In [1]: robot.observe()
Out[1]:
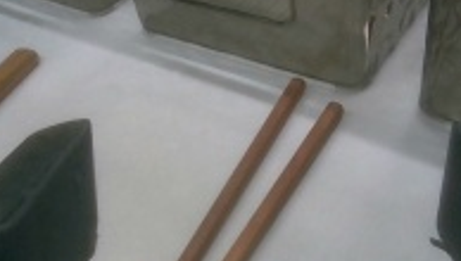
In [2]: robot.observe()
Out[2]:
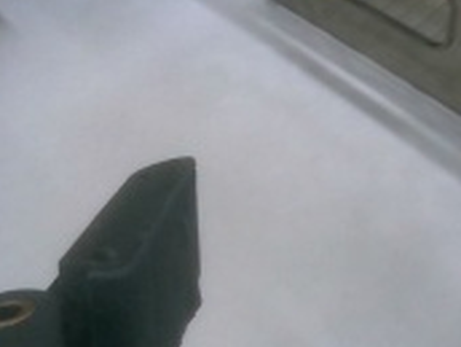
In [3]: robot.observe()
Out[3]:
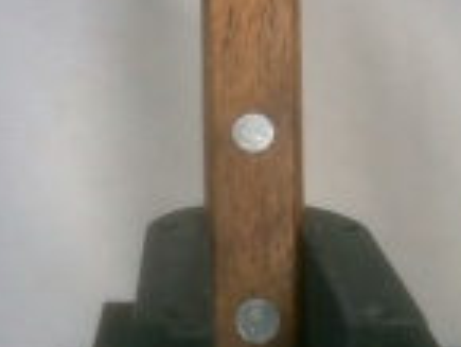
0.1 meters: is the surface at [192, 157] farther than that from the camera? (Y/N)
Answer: Y
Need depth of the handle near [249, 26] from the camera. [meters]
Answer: Somewhere near 0.089 meters.
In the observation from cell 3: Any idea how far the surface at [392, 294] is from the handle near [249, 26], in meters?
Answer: roughly 0.038 meters
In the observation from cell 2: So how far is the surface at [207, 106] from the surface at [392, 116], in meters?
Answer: About 0.081 meters.
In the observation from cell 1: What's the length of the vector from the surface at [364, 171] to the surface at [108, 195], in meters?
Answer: My estimate is 0.112 meters.
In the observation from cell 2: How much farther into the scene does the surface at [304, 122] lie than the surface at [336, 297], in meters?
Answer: The surface at [304, 122] is farther by 0.044 meters.
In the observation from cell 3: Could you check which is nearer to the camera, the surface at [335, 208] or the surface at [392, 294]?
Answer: The surface at [392, 294] is closer.
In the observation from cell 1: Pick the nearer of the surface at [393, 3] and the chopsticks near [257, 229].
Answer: The chopsticks near [257, 229] is closer to the camera.
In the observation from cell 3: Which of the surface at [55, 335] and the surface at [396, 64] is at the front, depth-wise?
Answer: That would be the surface at [55, 335].
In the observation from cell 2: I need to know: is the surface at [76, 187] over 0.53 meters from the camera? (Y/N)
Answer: N
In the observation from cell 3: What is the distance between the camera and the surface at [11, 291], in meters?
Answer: Maybe 0.153 meters.
